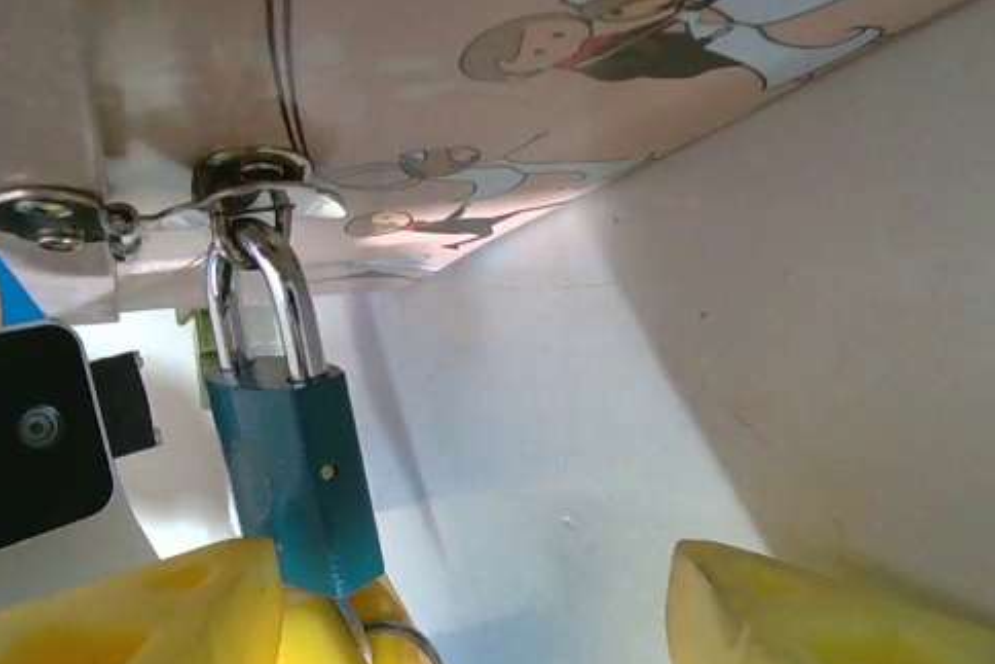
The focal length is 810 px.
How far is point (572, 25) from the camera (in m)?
0.064
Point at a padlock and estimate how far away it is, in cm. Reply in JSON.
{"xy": [280, 410], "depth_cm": 9.4}
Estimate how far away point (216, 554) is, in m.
0.085
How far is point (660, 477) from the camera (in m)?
0.117
